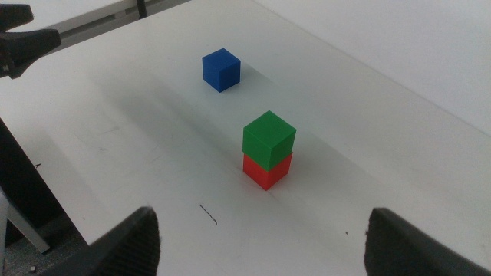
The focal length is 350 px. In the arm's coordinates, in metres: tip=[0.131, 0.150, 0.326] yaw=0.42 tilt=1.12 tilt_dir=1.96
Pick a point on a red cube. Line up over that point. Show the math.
Red cube: pixel (265, 174)
Going straight down, the gripper lands: below the picture
Error right in the picture ≈ 0.038 m
Error up in the picture ≈ 0.242 m
Picture right, in the arm's axes = (cos(yaw), sin(yaw)) = (cos(0.42), sin(0.42)) = (0.913, 0.408)
Picture up, in the arm's axes = (-sin(yaw), cos(yaw)) = (-0.408, 0.913)
Move = error right · picture right + error up · picture up = 0.038 · (0.913, 0.408) + 0.242 · (-0.408, 0.913) = (-0.064, 0.236) m
New position = tip + move = (0.131, 0.150) + (-0.064, 0.236) = (0.067, 0.386) m
Distance to move = √((-0.064)² + 0.236²) = 0.245 m
Lined up before the move (within 0.02 m)? 0.245 ≥ 0.02, so no
